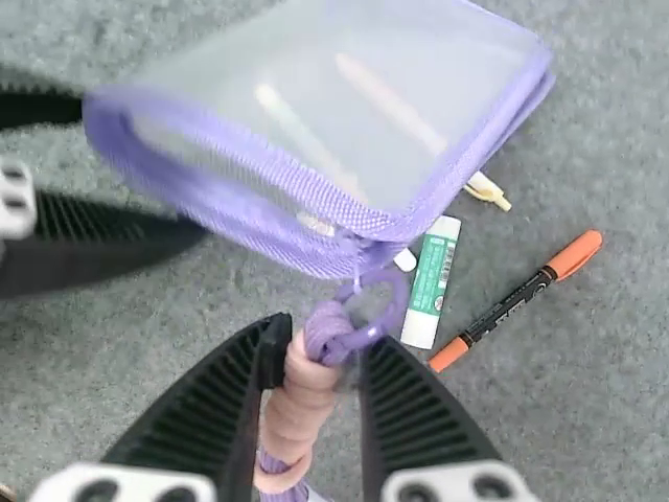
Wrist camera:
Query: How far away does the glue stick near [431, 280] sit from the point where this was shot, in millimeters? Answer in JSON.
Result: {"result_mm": 296}
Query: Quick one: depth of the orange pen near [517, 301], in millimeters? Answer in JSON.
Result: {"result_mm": 304}
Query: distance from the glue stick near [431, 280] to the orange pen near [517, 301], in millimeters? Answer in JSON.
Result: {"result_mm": 59}
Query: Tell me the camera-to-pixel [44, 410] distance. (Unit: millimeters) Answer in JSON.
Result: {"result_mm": 269}
